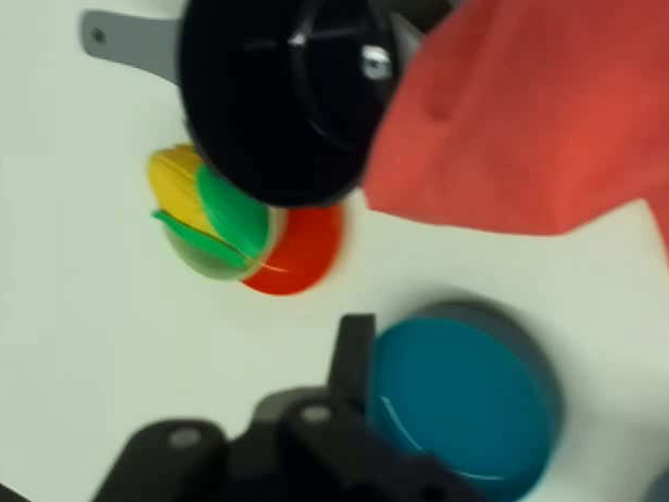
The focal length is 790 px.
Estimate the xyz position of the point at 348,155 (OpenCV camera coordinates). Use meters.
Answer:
(0.008, -0.048, 0.400)

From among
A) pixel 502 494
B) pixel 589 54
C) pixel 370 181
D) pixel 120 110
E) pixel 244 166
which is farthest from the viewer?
pixel 120 110

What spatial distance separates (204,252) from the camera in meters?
0.441

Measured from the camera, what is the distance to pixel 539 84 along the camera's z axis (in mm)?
297

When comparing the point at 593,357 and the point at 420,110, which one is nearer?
the point at 420,110

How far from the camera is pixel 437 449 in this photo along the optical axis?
44.4cm

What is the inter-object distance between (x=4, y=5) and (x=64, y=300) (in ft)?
0.667

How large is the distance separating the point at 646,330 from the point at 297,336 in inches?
8.21

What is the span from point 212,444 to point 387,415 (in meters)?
0.349

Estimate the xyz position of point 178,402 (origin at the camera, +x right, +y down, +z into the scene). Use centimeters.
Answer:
(-10.8, 10.6, 56.3)

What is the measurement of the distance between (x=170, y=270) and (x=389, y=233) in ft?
0.553

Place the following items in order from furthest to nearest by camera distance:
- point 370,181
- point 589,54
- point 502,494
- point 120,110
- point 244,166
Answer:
1. point 120,110
2. point 502,494
3. point 244,166
4. point 370,181
5. point 589,54

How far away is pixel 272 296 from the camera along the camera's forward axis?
48.5 cm

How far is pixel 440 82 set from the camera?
30.7 centimetres

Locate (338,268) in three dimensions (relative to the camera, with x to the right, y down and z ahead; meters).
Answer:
(0.003, 0.010, 0.451)

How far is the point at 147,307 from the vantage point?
548 mm

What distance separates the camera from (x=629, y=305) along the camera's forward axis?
366 mm

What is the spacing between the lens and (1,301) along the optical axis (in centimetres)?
63.4

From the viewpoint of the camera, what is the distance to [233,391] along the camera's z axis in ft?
1.739

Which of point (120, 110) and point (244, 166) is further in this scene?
point (120, 110)

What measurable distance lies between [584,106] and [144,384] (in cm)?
39.2

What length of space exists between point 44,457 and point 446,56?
52.4cm

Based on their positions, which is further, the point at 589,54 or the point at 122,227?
the point at 122,227
